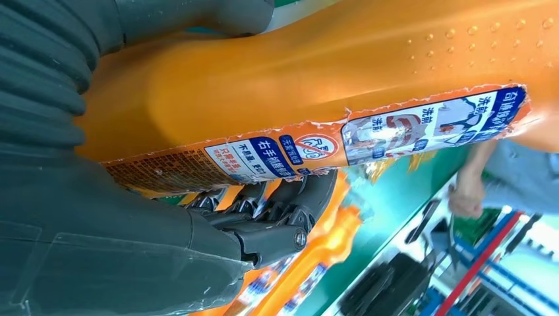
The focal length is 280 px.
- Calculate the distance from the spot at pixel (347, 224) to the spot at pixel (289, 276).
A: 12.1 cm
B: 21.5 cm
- A
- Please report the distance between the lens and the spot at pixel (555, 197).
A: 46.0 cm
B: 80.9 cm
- B
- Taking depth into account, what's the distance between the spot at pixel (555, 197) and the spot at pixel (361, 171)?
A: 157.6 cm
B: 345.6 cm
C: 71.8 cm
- C
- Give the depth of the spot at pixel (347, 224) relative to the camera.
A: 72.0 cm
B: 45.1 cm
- B
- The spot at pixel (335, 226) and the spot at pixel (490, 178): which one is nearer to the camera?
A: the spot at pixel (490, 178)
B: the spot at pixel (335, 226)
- B
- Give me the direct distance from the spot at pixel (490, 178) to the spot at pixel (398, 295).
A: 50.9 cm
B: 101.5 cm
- A
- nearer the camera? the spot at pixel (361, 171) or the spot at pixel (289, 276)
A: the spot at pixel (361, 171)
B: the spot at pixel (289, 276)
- B
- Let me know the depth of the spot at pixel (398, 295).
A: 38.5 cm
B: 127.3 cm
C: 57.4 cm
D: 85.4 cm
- D
